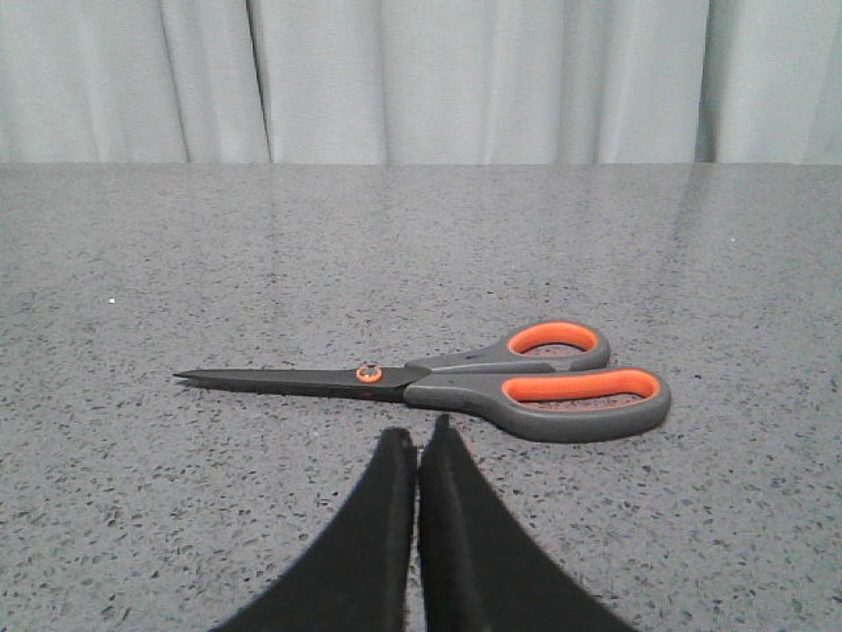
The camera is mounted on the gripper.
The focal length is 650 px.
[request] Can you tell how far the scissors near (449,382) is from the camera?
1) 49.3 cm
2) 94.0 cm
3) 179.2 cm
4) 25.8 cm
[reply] 4
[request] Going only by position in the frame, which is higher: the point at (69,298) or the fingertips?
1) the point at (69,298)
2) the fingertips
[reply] 1
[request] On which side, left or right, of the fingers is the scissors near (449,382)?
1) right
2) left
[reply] 1
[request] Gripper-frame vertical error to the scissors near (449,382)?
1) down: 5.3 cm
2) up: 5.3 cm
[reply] 1
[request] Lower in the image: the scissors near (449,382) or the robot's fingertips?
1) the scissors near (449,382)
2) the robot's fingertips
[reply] 2
